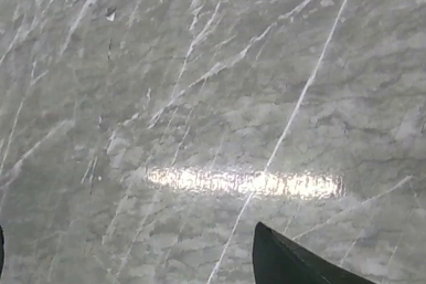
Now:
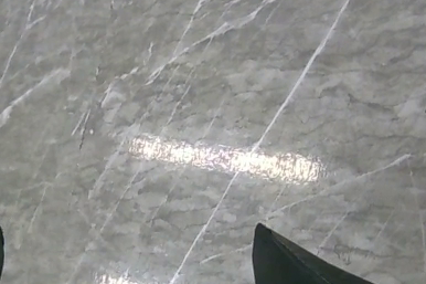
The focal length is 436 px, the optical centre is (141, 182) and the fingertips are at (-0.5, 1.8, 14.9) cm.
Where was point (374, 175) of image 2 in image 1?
[379, 199]
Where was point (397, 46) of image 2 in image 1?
[386, 71]
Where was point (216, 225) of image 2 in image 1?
[229, 262]
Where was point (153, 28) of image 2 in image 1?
[150, 73]
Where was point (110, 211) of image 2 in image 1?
[125, 255]
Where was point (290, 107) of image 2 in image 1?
[289, 139]
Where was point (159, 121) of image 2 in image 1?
[163, 162]
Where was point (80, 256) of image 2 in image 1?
out of view
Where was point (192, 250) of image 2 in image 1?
out of view
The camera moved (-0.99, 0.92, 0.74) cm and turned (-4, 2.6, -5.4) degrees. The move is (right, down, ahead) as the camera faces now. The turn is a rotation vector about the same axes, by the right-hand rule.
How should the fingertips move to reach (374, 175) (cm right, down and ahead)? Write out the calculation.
Match in image 1: (379, 199)
Lens distortion: small
With the camera's turn undone = (379, 199) rotated by (4, -2.6, 5.4) degrees = (352, 189)
Parallax in x = 352 − 374 = -22 px
Pixels from centre = 352 − 141 = 211 px
Depth = (focal length × move right − pixels from centre × move ahead) ÷ parallax = (436 × (-0.99) − 211 × 0.74) ÷ (-22) = (-431.64 − 156.14) ÷ (-22) = -587.78 ÷ (-22) = 26.7 cm
Right of the camera ≈ 14.5 cm
Down from the camera ≈ -0.4 cm
Offset = (right, down, depth) − fingertips = (14.5, -0.4, 26.7) − (-0.5, 1.8, 14.9) = (15.0, -2.2, 11.8) cm
Between the fingers? no
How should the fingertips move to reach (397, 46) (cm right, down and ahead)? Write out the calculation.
Match in image 1: (386, 71)
Lens distortion: small
With the camera's turn undone = (386, 71) rotated by (4, -2.6, 5.4) degrees = (375, 64)
Parallax in x = 375 − 397 = -22 px
Pixels from centre = 375 − 141 = 234 px
Depth = (focal length × move right − pixels from centre × move ahead) ÷ parallax = (436 × (-0.99) − 234 × 0.74) ÷ (-22) = (-431.64 − 173.16) ÷ (-22) = -604.8 ÷ (-22) = 27.5 cm
Right of the camera ≈ 16.4 cm
Down from the camera ≈ -8.6 cm
Offset = (right, down, depth) − fingertips = (16.4, -8.6, 27.5) − (-0.5, 1.8, 14.9) = (16.9, -10.4, 12.6) cm
Between the fingers? no
